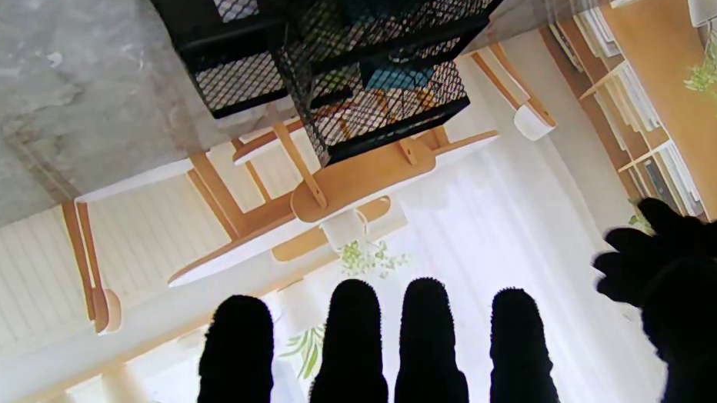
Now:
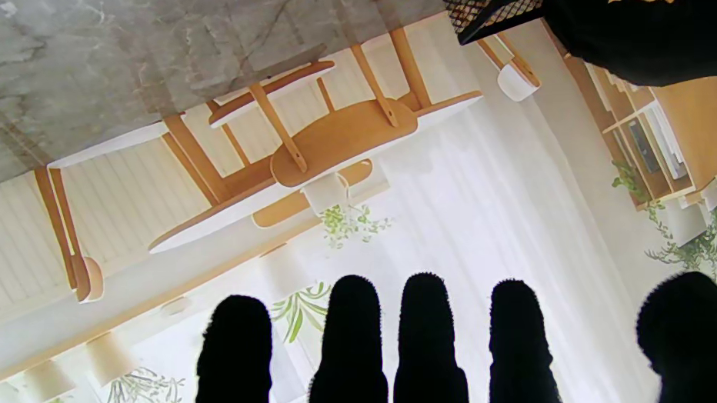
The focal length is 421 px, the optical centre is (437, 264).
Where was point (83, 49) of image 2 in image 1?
[120, 94]
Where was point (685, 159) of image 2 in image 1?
[701, 197]
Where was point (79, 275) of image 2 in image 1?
[98, 307]
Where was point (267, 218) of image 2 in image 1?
[285, 252]
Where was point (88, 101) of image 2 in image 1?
[120, 140]
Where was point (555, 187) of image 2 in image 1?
[571, 224]
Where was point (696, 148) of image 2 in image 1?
[712, 186]
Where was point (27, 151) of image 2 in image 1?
[57, 187]
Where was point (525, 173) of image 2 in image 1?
[541, 210]
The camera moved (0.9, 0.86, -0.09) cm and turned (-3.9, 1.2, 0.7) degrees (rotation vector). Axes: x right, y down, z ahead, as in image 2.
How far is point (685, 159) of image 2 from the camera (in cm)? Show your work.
Same point in image 1: (701, 197)
Lens distortion: small
Without the rotation = (701, 197) rotated by (3.9, -1.2, -0.7) degrees = (691, 165)
Disparity in x = 691 - 685 = 6 px, too small to triangulate
Depth ≈ 59.7 cm
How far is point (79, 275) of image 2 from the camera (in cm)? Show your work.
Same point in image 1: (98, 307)
Lens distortion: small
Without the rotation = (98, 307) rotated by (3.9, -1.2, -0.7) degrees = (85, 283)
Disparity in y = 283 - 275 = 8 px, too small to triangulate
Depth ≈ 44.1 cm
